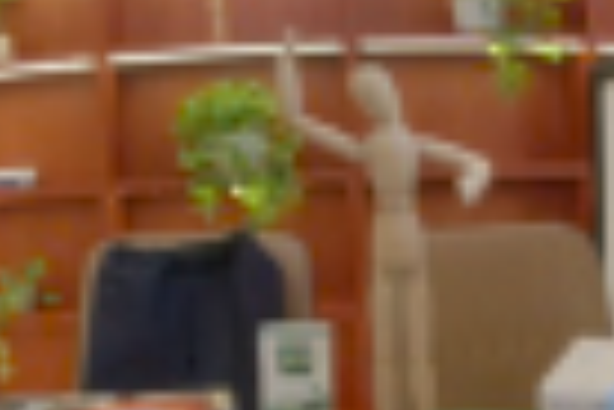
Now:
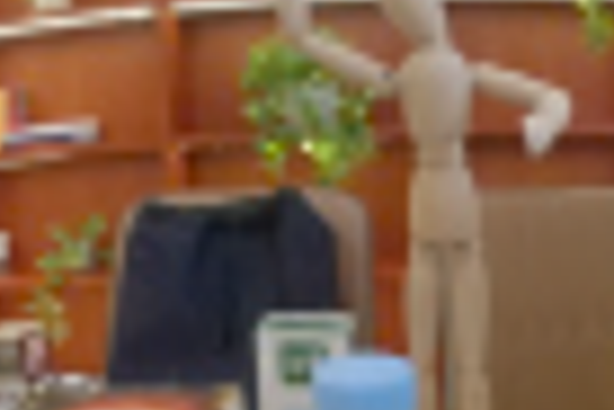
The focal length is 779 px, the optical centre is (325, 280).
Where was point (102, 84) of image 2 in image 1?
[41, 133]
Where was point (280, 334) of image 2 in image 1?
[275, 339]
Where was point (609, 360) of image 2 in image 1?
[524, 375]
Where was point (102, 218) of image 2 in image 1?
[43, 262]
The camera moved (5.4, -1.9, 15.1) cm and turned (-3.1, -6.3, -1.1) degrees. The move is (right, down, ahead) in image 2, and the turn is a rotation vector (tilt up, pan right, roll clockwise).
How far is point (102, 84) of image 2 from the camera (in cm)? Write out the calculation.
Match in image 1: (41, 133)
Lens distortion: too large to triangulate
Depth by eye ≈ 245.6 cm
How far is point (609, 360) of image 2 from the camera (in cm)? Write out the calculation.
Match in image 1: (524, 375)
Lens distortion: too large to triangulate
Depth by eye ≈ 105.2 cm
